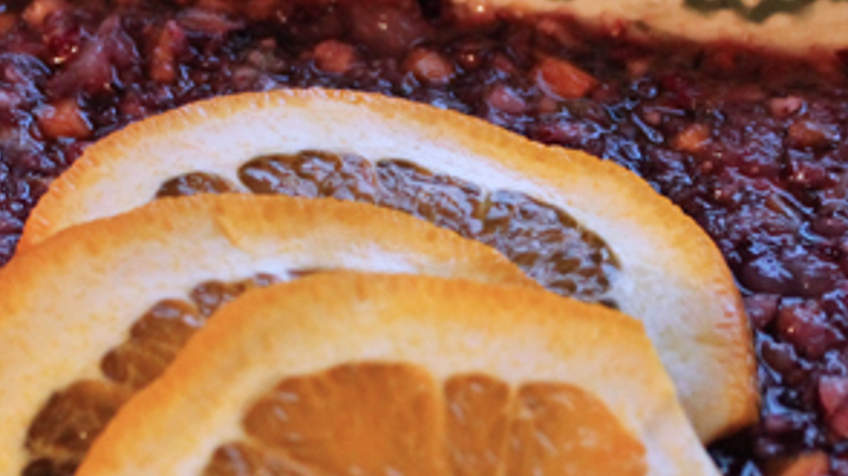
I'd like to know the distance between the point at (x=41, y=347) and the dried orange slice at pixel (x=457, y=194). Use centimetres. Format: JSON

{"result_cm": 6}

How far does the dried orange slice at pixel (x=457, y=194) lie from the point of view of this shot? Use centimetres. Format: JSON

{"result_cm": 41}

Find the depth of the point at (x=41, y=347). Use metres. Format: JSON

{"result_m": 0.39}

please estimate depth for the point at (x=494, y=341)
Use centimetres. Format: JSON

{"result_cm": 38}

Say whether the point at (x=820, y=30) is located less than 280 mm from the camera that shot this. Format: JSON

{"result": false}

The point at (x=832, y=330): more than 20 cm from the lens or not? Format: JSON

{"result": true}

